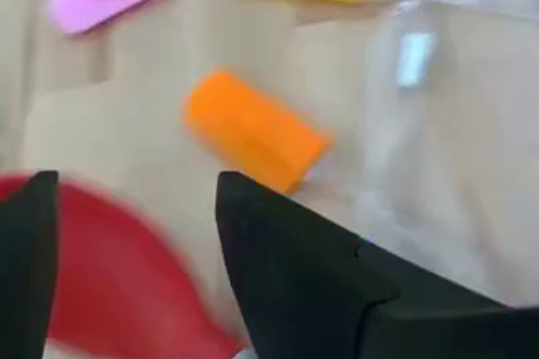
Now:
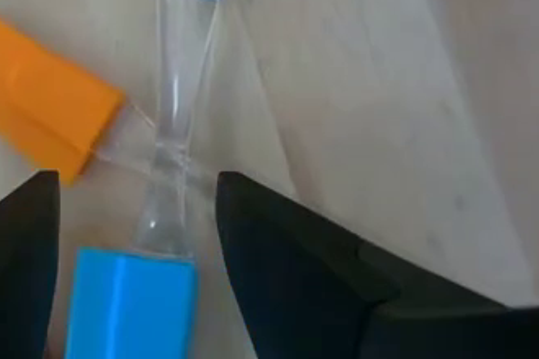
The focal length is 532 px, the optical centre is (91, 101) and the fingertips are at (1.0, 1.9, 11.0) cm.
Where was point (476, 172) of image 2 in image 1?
out of view
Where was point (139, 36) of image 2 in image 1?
[346, 105]
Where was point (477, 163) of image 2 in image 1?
out of view
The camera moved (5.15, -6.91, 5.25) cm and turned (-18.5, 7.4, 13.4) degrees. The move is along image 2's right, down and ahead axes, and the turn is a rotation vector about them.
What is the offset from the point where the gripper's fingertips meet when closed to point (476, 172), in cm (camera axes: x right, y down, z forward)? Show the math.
Match in image 1: out of view, so can't triangulate
Estimated depth ≈ 13.2 cm
Right of the camera ≈ 9.7 cm
Down from the camera ≈ 1.8 cm
Offset = (right, down, depth) - fingertips = (9.7, 1.8, 13.2) - (1.0, 1.9, 11.0) = (8.7, -0.1, 2.2) cm
Between the fingers? no
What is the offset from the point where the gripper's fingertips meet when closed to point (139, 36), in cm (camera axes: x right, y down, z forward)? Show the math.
Match in image 1: (346, 105)
Lens distortion: small
Corrected for the turn = (346, 105) rotated by (18.5, -7.4, -13.4) degrees = (254, -121)
Disparity in y = -121 - 36 = -157 px
Pixels from centre = -121 - 101 = -222 px
Depth = (focal length * move down - pixels from centre * move ahead) / disparity = (532 * (-6.91) - (-222) * 5.25) / (-157) = (-3676.12 - (-1165.5)) / (-157) = -2510.62 / (-157) = 16.0 cm
Right of the camera = (x - centre x) * depth / focal length = (139 - 91) * 16.0 / 532 = 1.4 cm
Down from the camera = (y - centre y) * depth / focal length = (36 - 101) * 16.0 / 532 = -2.0 cm
Offset = (right, down, depth) - fingertips = (1.4, -2.0, 16.0) - (1.0, 1.9, 11.0) = (0.4, -3.9, 5.0) cm
Between the fingers? no
